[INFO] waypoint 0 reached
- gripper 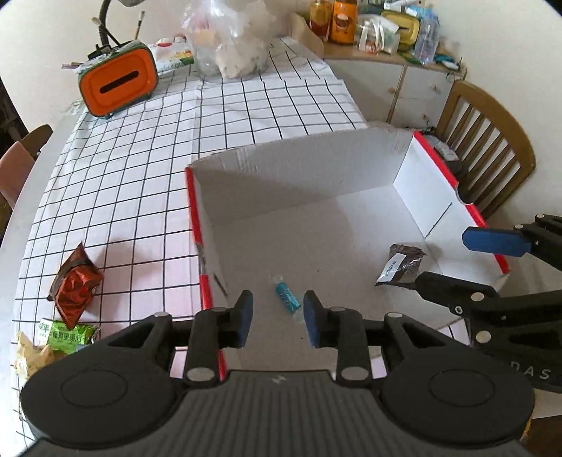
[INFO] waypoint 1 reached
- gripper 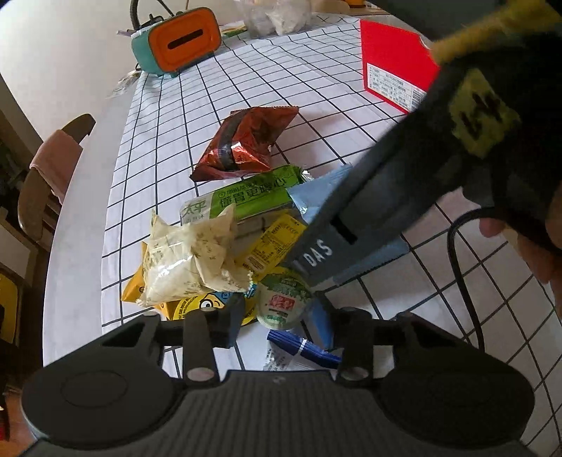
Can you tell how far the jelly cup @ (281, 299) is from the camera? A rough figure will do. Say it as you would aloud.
sixteen centimetres
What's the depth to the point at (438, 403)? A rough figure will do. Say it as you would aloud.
four centimetres
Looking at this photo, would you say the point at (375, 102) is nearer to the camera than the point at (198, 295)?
no
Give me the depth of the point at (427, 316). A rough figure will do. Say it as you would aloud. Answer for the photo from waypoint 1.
fifteen centimetres
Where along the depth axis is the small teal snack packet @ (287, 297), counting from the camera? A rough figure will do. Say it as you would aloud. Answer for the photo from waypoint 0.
twenty-seven centimetres
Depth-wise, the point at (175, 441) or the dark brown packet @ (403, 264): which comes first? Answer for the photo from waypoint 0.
the point at (175, 441)
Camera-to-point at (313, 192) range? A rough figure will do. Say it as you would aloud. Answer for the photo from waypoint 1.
nineteen centimetres
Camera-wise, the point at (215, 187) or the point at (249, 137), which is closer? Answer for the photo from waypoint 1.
the point at (249, 137)
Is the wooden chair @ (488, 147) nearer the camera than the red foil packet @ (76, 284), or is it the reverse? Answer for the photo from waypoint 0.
the red foil packet
